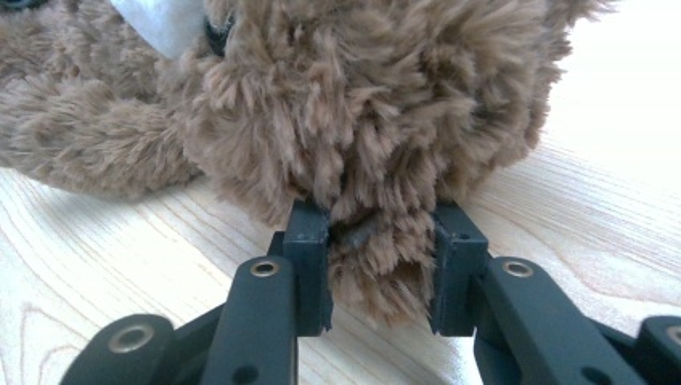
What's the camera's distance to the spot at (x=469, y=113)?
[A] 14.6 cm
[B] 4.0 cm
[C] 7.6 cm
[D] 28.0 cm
[C] 7.6 cm
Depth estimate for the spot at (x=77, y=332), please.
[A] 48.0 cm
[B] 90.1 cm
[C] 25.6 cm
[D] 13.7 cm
[D] 13.7 cm
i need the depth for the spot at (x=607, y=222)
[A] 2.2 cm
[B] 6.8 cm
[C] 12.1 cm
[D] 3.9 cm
[C] 12.1 cm
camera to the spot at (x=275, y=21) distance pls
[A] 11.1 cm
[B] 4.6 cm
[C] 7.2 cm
[C] 7.2 cm
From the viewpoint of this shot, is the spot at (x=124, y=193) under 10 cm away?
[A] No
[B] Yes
[A] No
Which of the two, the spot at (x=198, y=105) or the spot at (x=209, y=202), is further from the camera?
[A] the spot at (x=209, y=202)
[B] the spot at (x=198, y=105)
[A] the spot at (x=209, y=202)
